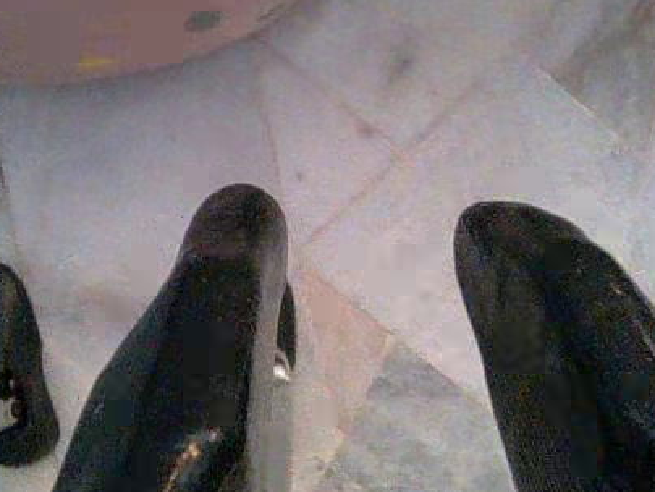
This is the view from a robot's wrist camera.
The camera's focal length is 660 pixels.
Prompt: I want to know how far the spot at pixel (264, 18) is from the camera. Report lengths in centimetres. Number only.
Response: 55

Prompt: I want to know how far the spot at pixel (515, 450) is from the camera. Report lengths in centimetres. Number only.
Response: 9

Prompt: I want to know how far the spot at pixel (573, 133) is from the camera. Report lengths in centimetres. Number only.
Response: 65

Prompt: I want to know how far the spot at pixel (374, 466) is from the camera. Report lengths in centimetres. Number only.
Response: 64

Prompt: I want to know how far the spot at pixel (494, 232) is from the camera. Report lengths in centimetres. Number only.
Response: 9

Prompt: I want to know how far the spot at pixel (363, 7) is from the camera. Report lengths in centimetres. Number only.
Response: 63

